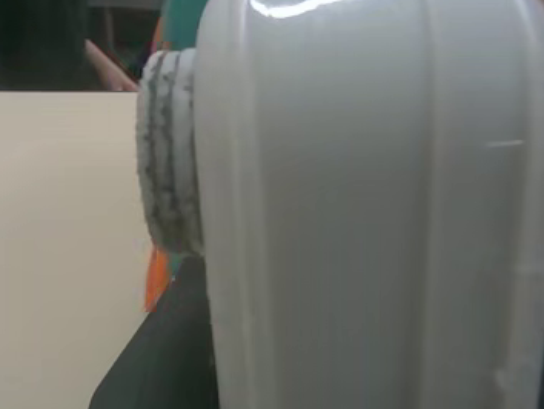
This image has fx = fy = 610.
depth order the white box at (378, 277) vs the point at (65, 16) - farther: The point at (65, 16)
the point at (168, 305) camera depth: 0.075 meters
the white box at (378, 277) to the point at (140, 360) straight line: 0.028 meters
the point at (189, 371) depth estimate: 0.064 meters
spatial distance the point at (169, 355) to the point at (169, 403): 0.007 meters
